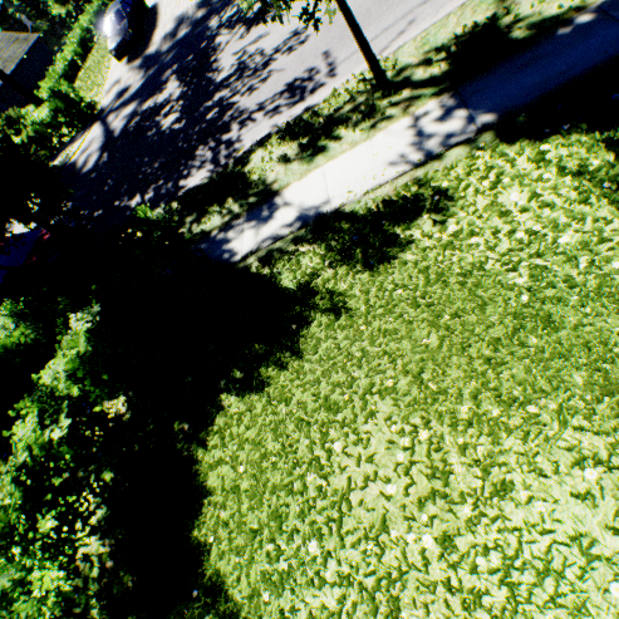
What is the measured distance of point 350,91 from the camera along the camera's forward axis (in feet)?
23.8

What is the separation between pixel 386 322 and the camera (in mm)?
4511

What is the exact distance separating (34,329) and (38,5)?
7910cm

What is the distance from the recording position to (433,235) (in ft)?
15.9

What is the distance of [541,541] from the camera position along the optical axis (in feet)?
9.30

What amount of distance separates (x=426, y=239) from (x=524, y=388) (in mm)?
2135

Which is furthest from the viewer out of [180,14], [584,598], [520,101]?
[180,14]

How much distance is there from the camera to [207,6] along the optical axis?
55.6 feet

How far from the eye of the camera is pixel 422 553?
3146mm

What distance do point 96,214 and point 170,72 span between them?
7202mm

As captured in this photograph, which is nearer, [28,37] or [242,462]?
[242,462]

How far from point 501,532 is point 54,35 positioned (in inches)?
3386

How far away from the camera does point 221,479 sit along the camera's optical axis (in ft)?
14.8

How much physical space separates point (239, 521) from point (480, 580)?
2273mm

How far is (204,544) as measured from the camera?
420cm

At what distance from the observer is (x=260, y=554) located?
383 centimetres

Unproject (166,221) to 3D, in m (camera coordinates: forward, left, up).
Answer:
(6.09, 2.24, 1.38)

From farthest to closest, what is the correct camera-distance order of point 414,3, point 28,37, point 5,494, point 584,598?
point 28,37 → point 414,3 → point 5,494 → point 584,598

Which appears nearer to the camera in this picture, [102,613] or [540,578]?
[540,578]

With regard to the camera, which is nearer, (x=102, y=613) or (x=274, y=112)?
(x=102, y=613)

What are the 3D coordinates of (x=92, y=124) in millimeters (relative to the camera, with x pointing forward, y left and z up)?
(19195, 10933, 9303)

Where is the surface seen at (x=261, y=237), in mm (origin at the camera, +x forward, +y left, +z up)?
(6826, 832, 1245)

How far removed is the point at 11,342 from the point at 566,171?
872 cm
